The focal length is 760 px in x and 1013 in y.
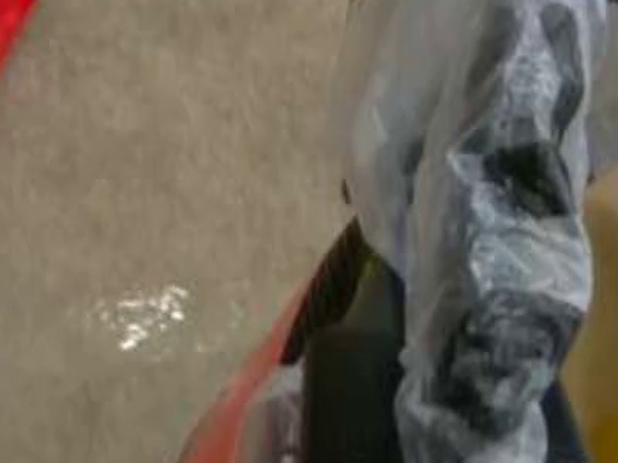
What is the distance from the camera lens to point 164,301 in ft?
1.797

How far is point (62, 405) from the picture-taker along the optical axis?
1.614 ft

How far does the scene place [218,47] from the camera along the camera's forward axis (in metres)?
0.654

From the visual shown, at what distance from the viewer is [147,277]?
0.549 metres

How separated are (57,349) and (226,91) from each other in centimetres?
22.1

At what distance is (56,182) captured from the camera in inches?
21.62

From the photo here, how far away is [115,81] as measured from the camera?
601mm

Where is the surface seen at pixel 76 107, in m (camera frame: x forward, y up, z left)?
(0.579, 0.068, 0.172)

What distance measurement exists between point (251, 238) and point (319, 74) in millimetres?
150

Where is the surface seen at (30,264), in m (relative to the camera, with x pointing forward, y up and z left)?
(0.520, -0.017, 0.187)

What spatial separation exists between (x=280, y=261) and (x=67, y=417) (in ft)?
0.612

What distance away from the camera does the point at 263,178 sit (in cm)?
62.2

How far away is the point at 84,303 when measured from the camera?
524mm

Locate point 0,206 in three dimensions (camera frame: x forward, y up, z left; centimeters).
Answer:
(52.7, 1.2, 20.8)

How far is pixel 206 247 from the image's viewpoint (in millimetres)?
577

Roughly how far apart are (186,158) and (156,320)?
10.9 centimetres
